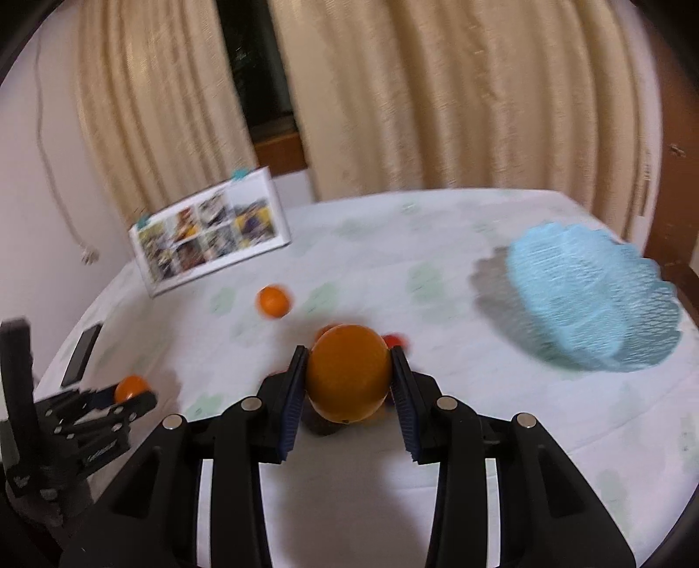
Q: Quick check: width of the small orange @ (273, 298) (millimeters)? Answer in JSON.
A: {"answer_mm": 37}
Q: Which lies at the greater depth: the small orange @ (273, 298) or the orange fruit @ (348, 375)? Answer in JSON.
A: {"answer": "small orange"}
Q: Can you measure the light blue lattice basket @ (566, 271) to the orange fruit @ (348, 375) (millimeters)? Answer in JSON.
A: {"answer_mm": 302}
